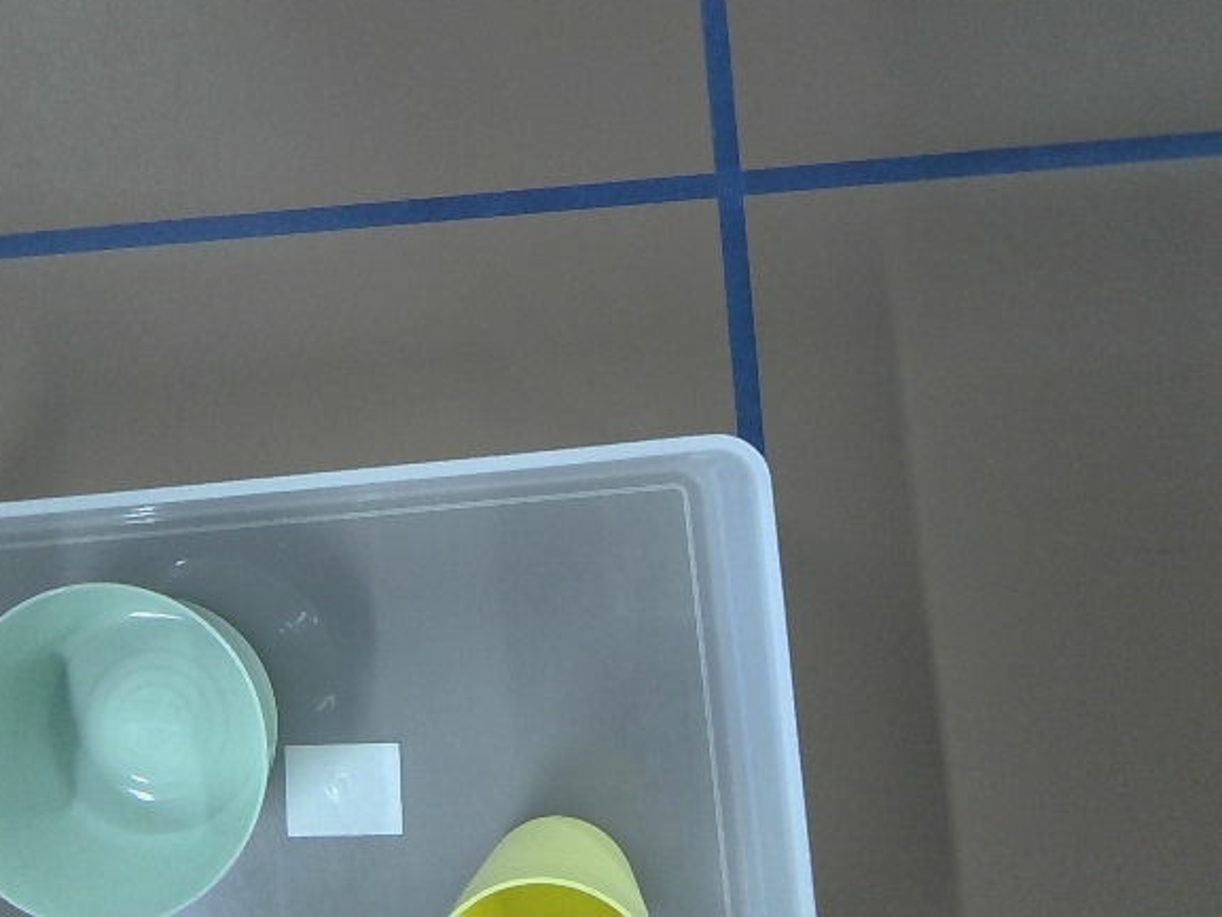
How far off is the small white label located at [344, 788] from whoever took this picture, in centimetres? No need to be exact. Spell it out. thirty-eight centimetres
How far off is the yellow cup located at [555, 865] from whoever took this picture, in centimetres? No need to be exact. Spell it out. thirty-one centimetres
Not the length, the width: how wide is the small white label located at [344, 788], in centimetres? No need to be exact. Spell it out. four centimetres
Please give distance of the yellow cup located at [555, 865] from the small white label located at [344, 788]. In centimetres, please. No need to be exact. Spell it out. ten centimetres
